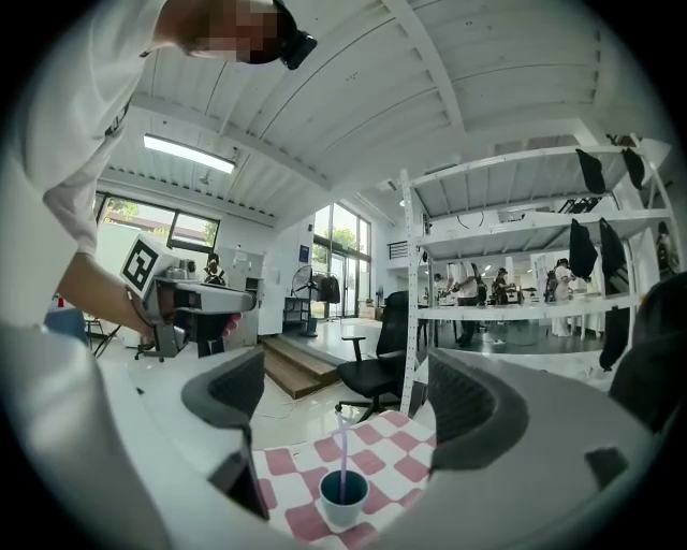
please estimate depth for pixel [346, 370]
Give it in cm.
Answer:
Close to 121.4 centimetres.
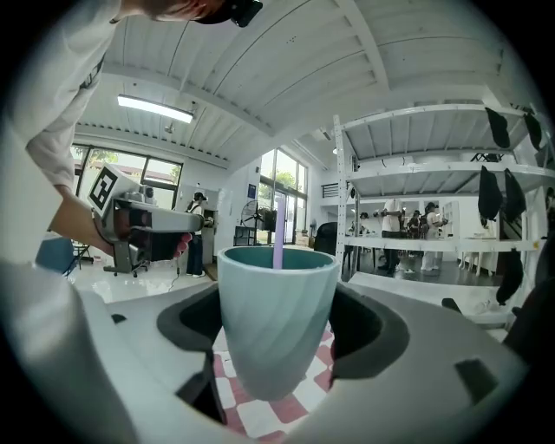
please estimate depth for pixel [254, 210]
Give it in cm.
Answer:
Close to 360.6 centimetres.
